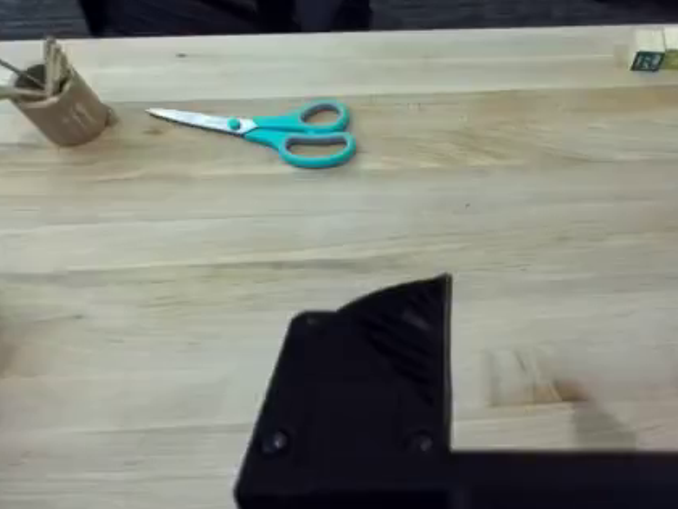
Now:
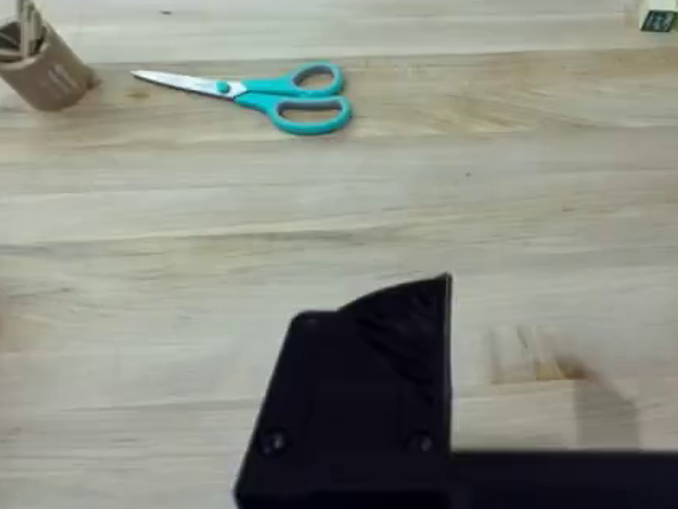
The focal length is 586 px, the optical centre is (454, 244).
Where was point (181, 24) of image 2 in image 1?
[195, 66]
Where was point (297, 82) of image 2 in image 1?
[304, 119]
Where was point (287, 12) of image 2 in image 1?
[296, 54]
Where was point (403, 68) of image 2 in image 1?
[405, 106]
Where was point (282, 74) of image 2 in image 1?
[290, 112]
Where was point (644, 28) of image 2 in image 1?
[634, 67]
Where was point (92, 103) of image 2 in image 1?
[109, 140]
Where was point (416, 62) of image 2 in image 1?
[417, 100]
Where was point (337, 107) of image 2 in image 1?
[342, 142]
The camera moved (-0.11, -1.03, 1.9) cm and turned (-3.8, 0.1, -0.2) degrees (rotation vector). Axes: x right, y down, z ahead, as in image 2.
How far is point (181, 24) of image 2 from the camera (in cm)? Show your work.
In image 1: (195, 66)
Lens distortion: small
Corrected for the turn = (195, 66) rotated by (3.8, -0.1, 0.2) degrees = (189, 22)
Shift in x = 189 - 181 = 8 px, too small to triangulate
Depth by eye ≈ 57.8 cm
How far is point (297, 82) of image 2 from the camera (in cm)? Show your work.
In image 1: (304, 119)
Lens distortion: small
Corrected for the turn = (304, 119) rotated by (3.8, -0.1, 0.2) degrees = (301, 77)
Shift in y = 77 - 82 = -5 px, too small to triangulate
Depth by eye ≈ 55.3 cm
